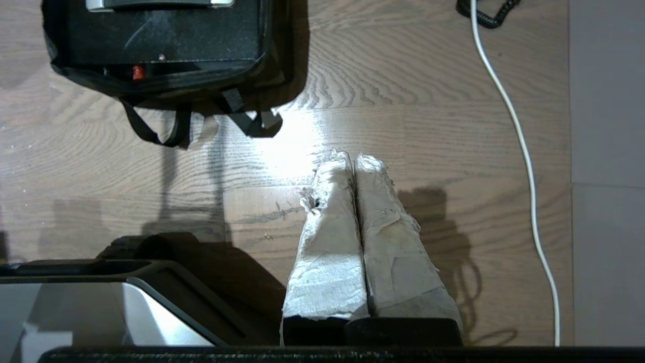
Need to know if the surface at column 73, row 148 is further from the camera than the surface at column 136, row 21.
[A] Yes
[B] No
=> [A]
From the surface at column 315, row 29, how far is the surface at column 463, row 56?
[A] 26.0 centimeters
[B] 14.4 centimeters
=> [A]
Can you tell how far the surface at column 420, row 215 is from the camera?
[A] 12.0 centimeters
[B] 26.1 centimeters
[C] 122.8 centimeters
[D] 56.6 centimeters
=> [D]
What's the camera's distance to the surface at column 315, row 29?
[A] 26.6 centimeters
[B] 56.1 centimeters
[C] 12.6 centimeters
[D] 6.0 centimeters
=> [B]
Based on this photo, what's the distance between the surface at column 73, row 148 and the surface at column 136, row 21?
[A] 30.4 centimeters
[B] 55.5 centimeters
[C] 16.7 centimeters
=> [A]
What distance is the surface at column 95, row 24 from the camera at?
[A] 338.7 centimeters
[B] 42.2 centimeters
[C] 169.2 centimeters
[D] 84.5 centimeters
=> [B]
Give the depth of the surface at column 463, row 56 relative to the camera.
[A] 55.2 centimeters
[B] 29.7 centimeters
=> [A]
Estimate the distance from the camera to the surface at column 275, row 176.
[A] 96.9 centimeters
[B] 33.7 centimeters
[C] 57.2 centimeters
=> [C]
